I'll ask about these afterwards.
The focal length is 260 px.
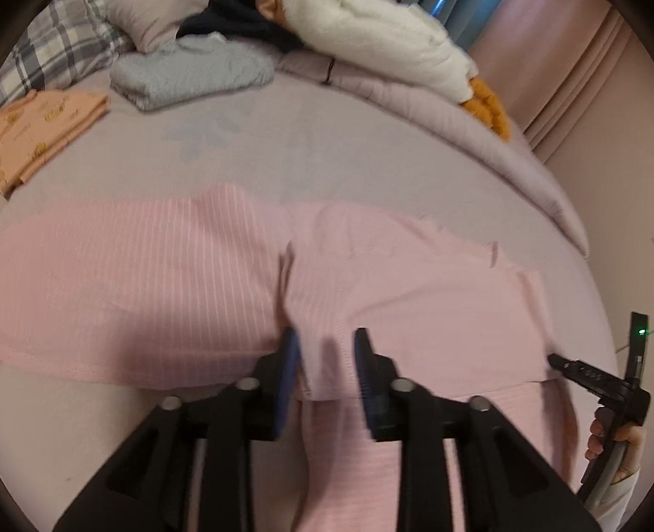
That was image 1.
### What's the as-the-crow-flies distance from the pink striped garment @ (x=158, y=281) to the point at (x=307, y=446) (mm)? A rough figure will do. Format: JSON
{"value_mm": 130}

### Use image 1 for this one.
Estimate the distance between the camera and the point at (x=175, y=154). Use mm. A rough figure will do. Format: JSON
{"value_mm": 194}

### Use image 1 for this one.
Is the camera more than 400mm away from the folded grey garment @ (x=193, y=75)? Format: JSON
{"value": false}

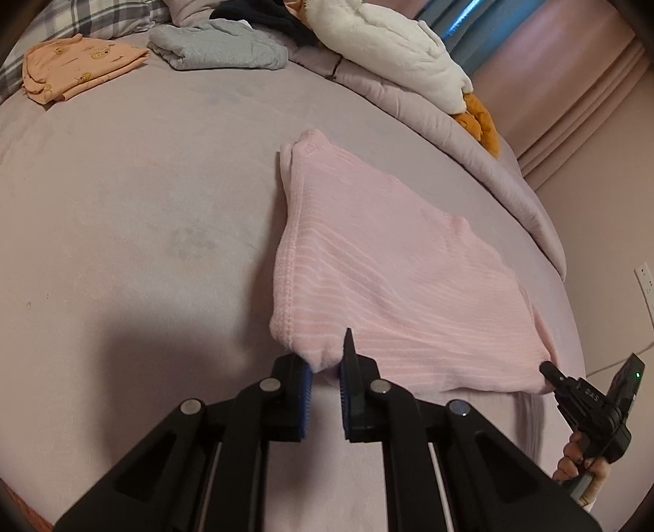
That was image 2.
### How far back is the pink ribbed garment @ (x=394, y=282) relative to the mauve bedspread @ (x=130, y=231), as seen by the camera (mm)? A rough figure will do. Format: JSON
{"value_mm": 53}

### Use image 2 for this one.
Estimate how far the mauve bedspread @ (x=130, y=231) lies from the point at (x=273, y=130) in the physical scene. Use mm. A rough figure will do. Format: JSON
{"value_mm": 196}

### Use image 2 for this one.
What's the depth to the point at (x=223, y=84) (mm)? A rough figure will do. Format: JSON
{"value_mm": 272}

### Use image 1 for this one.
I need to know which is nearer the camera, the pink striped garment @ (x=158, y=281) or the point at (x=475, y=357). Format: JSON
{"value": "pink striped garment @ (x=158, y=281)"}

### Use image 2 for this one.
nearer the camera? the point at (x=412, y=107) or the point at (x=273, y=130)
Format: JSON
{"value": "point at (x=273, y=130)"}

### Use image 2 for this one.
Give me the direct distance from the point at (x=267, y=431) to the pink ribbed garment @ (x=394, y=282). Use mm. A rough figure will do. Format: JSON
{"value_mm": 143}

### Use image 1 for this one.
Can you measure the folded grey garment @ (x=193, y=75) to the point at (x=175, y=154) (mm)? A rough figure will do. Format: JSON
{"value_mm": 162}

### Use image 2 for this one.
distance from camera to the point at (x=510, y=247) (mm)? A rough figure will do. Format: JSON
{"value_mm": 462}

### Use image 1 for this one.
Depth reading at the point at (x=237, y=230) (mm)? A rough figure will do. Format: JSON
{"value_mm": 168}

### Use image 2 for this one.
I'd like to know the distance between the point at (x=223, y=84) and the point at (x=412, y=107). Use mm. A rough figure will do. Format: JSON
{"value_mm": 420}

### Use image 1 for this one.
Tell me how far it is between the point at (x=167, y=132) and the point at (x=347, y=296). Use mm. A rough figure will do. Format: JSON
{"value_mm": 248}

